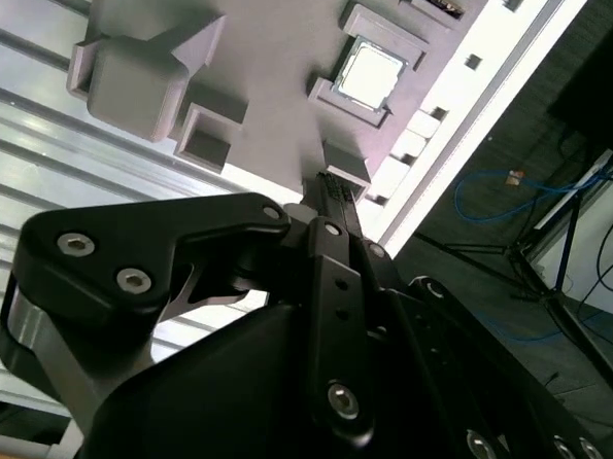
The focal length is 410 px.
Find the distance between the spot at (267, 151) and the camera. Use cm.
It's roughly 30.1 centimeters from the lens.
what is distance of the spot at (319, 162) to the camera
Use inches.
Roughly 12.1 inches from the viewpoint.
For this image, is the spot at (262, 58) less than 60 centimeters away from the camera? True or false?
true
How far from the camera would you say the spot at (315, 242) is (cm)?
I'd say 11.2 centimeters.
